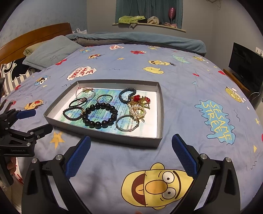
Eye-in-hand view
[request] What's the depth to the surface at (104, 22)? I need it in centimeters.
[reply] 164.2 cm.
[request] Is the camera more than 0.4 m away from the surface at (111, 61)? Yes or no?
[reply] Yes.
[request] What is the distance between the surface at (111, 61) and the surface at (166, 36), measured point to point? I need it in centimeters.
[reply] 84.6 cm.
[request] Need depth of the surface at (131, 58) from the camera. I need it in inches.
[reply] 22.9 in.
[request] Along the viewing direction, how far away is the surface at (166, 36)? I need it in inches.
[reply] 35.7 in.
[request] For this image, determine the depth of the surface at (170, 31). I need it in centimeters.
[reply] 159.4 cm.
